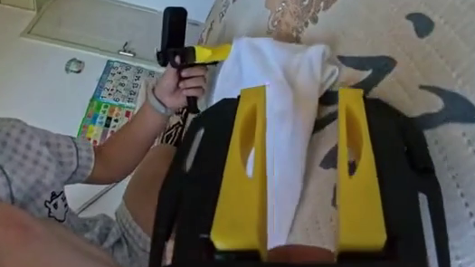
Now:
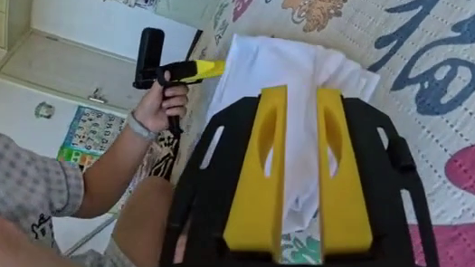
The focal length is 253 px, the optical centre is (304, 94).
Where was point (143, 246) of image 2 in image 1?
[149, 211]
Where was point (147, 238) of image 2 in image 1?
[152, 204]
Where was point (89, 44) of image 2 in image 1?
[118, 0]
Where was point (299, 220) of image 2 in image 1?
hidden
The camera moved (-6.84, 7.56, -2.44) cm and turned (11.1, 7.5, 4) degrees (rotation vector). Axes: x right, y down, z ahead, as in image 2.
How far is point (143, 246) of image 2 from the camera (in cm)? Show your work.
Same point in image 1: (149, 211)
Lens distortion: too large to triangulate
Depth by eye ≈ 41.2 cm
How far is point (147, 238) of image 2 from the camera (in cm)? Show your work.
Same point in image 1: (152, 204)
Lens distortion: too large to triangulate
Depth by eye ≈ 42.7 cm
